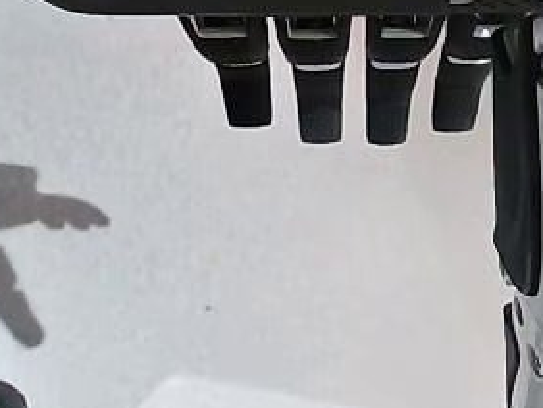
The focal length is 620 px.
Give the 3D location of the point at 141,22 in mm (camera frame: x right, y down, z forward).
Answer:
(-136, -194, 687)

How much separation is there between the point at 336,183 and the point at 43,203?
1.130 ft

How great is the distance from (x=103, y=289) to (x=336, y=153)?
33.6 cm

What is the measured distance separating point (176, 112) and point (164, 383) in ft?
0.910

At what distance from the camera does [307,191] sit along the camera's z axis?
768mm

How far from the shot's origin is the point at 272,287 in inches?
28.18

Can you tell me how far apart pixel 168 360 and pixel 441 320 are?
1.308ft

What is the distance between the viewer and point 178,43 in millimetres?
705

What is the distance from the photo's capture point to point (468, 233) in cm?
91.9

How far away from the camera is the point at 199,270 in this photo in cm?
67.1

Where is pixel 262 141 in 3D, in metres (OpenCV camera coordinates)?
(-0.010, -0.074, 0.743)

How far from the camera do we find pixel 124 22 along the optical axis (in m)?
0.677

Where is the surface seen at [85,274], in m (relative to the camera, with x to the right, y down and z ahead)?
(-0.168, 0.064, 0.610)

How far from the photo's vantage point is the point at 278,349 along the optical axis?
0.705 meters

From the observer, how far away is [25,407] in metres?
0.562

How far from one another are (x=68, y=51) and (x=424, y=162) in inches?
19.55

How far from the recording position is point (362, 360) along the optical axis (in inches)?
30.19

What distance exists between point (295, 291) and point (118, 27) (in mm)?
344

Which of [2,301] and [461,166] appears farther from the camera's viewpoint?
[461,166]
